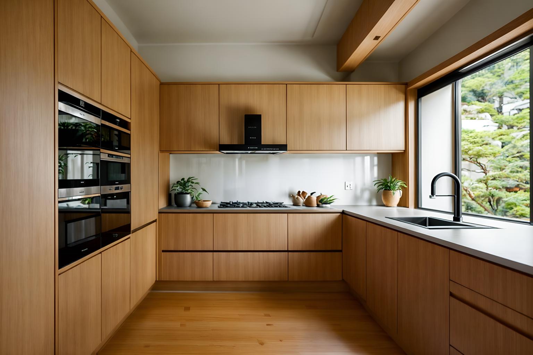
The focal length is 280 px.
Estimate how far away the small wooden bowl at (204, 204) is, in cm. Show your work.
Opposite edges: (194, 203), (212, 203)
True span ≈ 19.3 cm
Span in the image = 212 - 194 = 18 px
Distance from the camera = focal length * true span / span in the image = 280 * 19.3 / 18 = 300.2 cm
